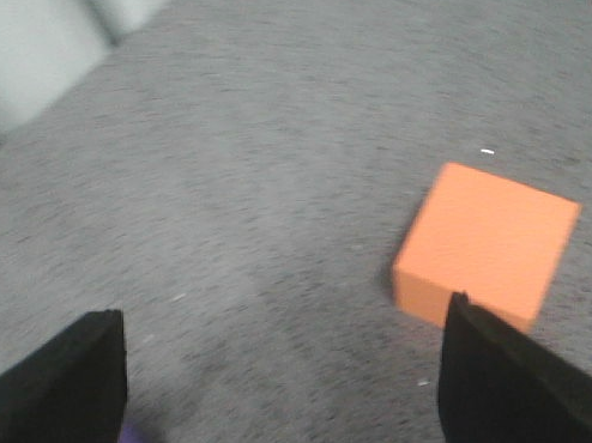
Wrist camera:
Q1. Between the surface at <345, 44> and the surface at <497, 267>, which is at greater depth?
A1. The surface at <345, 44>.

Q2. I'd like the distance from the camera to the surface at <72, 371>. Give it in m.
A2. Approximately 0.085 m.

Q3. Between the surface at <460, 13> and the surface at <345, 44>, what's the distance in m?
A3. Approximately 0.080 m.

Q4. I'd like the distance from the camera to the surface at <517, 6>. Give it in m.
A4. Approximately 0.398 m.

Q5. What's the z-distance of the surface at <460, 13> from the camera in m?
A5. Approximately 0.405 m.

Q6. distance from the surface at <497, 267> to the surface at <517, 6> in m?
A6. Approximately 0.226 m.

